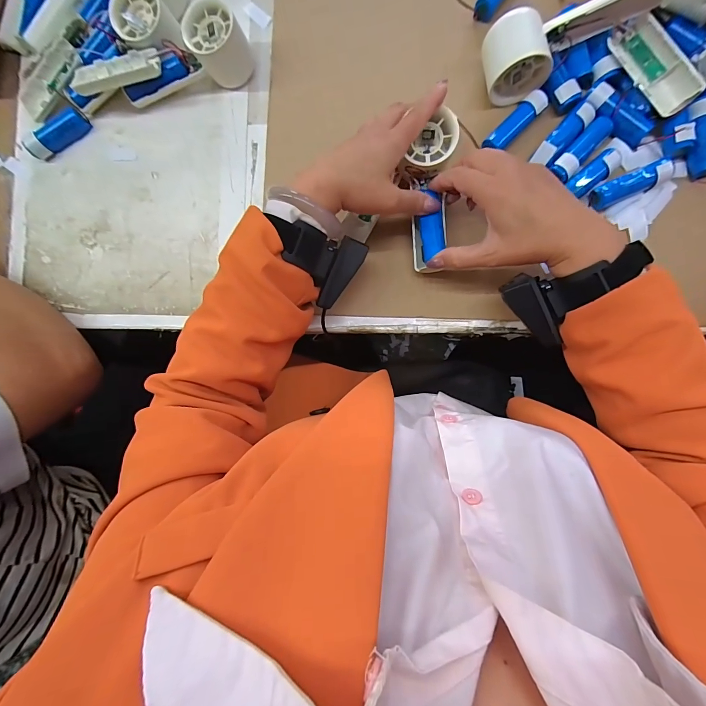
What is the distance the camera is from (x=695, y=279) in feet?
1.151

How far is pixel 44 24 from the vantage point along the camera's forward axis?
38.6cm

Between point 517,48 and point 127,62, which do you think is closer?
point 517,48

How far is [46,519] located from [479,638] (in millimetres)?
579

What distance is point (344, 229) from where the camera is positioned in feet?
1.204

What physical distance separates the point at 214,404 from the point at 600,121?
45.5 centimetres

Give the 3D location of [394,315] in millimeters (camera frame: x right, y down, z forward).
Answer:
(44, -40, 366)

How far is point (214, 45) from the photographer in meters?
0.353

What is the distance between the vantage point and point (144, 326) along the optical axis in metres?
0.389

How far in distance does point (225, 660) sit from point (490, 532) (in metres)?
0.140

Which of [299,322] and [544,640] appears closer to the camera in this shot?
[544,640]

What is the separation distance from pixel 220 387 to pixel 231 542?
132 millimetres

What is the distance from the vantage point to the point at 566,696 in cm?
11.9

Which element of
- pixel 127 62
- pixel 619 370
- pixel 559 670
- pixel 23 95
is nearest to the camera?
pixel 559 670

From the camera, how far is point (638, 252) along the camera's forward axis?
26.9cm

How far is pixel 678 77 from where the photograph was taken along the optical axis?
317 mm

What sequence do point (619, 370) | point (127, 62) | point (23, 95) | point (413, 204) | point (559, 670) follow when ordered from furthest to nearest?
point (23, 95) → point (127, 62) → point (413, 204) → point (619, 370) → point (559, 670)

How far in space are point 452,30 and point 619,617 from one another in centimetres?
52.4

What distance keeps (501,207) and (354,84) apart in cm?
25.0

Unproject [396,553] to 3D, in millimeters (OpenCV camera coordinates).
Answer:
(22, 102, 172)

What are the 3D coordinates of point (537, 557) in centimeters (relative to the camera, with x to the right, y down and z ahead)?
(9.1, 10.1, 16.7)

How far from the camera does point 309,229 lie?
281mm

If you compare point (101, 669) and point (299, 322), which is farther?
point (299, 322)
